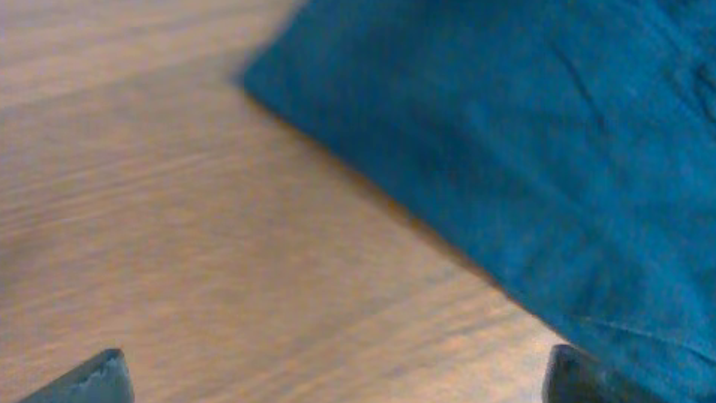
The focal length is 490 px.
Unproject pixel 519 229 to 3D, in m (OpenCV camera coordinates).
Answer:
(0.114, 0.020, 0.349)

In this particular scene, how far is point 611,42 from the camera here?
0.421m

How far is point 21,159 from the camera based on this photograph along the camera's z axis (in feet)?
1.067

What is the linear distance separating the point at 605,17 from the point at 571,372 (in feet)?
1.419

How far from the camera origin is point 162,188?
1.085ft

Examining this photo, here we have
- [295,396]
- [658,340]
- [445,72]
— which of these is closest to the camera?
[295,396]

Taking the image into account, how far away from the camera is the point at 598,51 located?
0.416 m

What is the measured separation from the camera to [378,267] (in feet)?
1.077

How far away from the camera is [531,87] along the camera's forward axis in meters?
0.400

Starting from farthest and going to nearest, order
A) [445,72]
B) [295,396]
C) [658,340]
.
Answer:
1. [445,72]
2. [658,340]
3. [295,396]

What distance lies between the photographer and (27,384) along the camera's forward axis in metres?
0.271

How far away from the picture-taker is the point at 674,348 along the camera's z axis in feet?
1.070

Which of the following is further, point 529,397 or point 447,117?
point 447,117

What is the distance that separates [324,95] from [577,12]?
24.1 cm

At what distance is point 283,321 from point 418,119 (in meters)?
0.181

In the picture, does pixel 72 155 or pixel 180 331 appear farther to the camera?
pixel 72 155

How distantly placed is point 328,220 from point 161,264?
0.114 m

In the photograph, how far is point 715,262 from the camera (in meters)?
0.356

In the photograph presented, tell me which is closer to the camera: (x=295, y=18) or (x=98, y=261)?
(x=98, y=261)

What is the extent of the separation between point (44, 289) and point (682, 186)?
45.7 cm

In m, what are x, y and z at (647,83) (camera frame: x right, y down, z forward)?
(0.243, -0.100, 0.415)

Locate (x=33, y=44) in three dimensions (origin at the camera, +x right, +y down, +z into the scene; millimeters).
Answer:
(-251, -122, 364)

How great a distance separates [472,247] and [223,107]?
0.209 meters
